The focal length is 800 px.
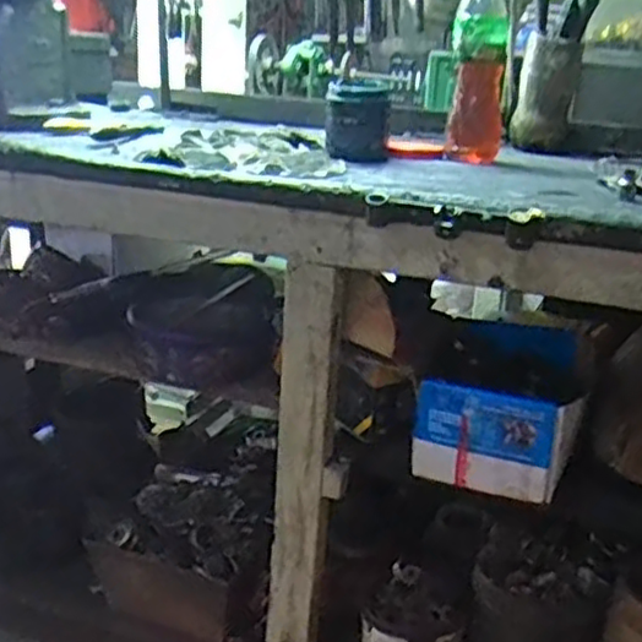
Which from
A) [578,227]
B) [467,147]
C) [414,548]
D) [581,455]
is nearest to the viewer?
[578,227]

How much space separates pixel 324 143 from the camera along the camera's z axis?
1188mm

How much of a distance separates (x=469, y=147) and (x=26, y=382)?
1.035 metres

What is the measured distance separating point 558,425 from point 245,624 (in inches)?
23.16

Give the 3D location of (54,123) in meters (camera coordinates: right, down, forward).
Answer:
(-0.406, -0.302, 1.241)

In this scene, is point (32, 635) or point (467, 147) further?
point (32, 635)

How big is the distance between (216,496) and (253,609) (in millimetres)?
183

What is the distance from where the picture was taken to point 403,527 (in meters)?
1.297

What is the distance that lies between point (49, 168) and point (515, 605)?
871 mm

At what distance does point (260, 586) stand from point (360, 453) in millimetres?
302

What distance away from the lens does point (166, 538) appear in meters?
1.237

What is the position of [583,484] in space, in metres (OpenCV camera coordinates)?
(0.363, 0.226, 1.091)

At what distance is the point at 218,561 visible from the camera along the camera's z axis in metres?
1.230

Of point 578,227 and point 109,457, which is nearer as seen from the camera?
point 578,227

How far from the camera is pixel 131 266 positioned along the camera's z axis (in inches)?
63.17

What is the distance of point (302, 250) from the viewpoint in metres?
1.019

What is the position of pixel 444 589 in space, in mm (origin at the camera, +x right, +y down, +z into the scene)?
(174, 380, 1124)

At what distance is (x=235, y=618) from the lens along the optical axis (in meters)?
1.233

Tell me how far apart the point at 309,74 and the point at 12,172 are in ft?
2.934

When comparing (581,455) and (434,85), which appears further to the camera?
(434,85)

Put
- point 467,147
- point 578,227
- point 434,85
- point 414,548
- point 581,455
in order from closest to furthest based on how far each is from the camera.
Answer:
point 578,227 → point 581,455 → point 467,147 → point 414,548 → point 434,85

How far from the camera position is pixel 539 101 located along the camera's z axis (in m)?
1.317

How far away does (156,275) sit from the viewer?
4.919 ft
